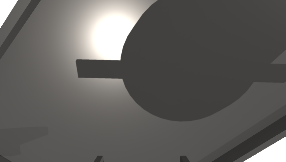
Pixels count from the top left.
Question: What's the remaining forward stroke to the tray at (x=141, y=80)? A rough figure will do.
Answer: 6 centimetres

